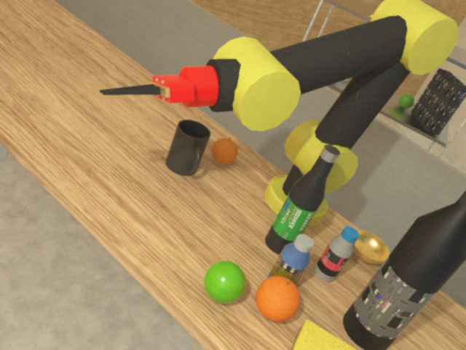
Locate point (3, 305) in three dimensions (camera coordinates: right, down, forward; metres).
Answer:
(-0.773, 0.440, 1.598)

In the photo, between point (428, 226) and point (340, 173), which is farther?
point (340, 173)

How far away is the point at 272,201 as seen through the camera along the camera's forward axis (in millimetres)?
1006

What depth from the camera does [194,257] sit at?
2.701 feet

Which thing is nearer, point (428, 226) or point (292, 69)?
point (428, 226)

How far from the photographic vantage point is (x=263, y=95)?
0.711m

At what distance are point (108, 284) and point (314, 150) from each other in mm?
1186

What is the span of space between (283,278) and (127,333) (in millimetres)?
1098

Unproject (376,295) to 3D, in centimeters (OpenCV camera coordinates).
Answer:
(22.8, 19.1, 75.2)

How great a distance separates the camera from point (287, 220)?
2.843 ft

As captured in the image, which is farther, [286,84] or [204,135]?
[204,135]

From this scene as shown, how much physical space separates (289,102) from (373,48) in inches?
7.18

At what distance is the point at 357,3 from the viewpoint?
1.916 metres

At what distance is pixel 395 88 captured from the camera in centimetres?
88.5

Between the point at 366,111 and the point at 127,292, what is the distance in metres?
1.269

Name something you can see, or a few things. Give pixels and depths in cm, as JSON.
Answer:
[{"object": "mug", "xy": [187, 147], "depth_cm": 96.2}]

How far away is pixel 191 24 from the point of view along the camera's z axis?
157.6 centimetres

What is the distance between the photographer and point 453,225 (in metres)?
0.665
